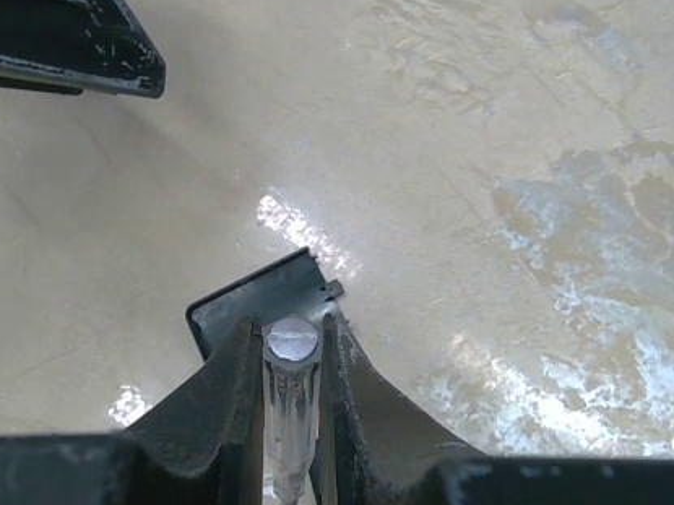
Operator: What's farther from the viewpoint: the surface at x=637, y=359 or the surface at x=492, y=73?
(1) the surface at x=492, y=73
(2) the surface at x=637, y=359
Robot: (1) the surface at x=492, y=73
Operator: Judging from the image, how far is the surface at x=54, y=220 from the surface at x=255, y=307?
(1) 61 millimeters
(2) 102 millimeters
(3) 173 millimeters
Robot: (2) 102 millimeters
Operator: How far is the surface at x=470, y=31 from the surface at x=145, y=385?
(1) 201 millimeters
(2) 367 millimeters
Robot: (1) 201 millimeters
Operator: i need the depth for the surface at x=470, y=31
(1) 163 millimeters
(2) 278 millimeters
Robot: (2) 278 millimeters
